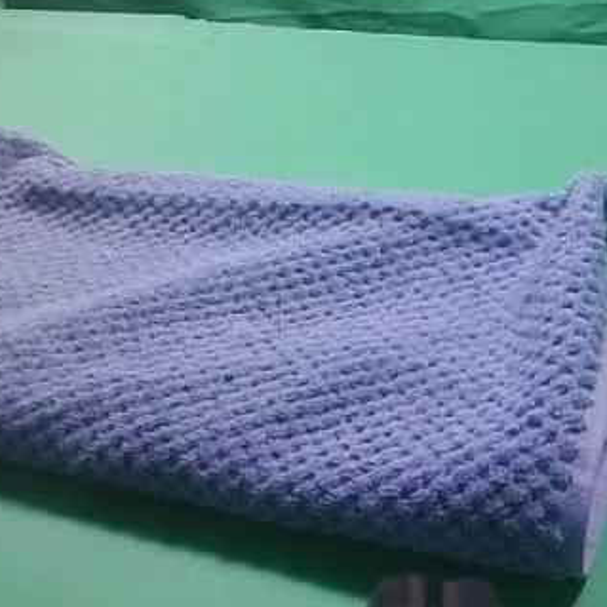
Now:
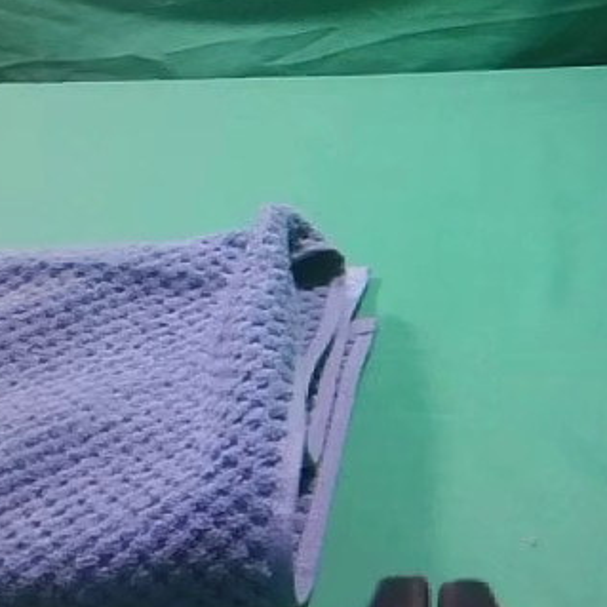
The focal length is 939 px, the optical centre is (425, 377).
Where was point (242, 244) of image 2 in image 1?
[554, 208]
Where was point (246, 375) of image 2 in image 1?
[556, 340]
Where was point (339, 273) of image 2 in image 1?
out of view
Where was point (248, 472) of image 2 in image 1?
[552, 436]
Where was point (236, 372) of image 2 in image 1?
[546, 334]
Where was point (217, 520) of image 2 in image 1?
[518, 476]
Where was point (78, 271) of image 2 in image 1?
[397, 215]
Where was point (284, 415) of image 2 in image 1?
[592, 385]
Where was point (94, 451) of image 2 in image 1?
[400, 389]
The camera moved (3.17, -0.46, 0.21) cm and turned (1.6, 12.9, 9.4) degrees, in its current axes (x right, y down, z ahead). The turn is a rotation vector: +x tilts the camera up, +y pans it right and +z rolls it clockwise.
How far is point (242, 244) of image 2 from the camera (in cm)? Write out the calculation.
Same point in image 1: (554, 208)
Lens distortion: small
Without the rotation = (554, 208) rotated by (-1.6, -12.9, -9.4) degrees = (315, 234)
Disparity in x = 315 - 242 = 73 px
Pixels from centre = 315 - 425 = -110 px
Depth = (focal length * move right - pixels from centre * move ahead) / disparity = (939 * 3.17 - (-110) * 0.21) / 73 = (2976.63 - (-23.1)) / 73 = 2999.73 / 73 = 41.1 cm
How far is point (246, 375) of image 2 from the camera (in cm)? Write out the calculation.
Same point in image 1: (556, 340)
Lens distortion: small
Without the rotation = (556, 340) rotated by (-1.6, -12.9, -9.4) degrees = (339, 363)
Disparity in x = 339 - 246 = 93 px
Pixels from centre = 339 - 425 = -86 px
Depth = (focal length * move right - pixels from centre * move ahead) / disparity = (939 * 3.17 - (-86) * 0.21) / 93 = (2976.63 - (-18.06)) / 93 = 2994.69 / 93 = 32.2 cm
